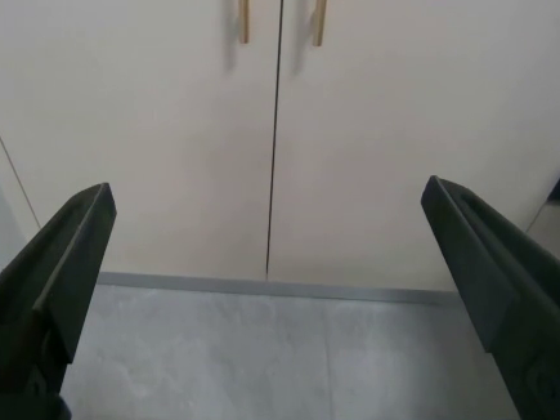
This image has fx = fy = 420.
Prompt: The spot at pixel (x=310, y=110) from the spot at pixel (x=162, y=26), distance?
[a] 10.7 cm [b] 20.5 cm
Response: b

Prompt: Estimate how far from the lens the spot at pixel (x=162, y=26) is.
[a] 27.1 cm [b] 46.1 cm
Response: b

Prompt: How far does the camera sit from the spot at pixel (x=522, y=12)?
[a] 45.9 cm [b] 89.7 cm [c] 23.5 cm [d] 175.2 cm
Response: a

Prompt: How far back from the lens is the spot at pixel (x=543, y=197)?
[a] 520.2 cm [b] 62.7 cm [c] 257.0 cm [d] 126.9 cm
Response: b

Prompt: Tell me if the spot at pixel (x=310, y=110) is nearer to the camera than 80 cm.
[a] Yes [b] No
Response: a

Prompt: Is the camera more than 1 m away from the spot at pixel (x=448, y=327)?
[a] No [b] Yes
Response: a

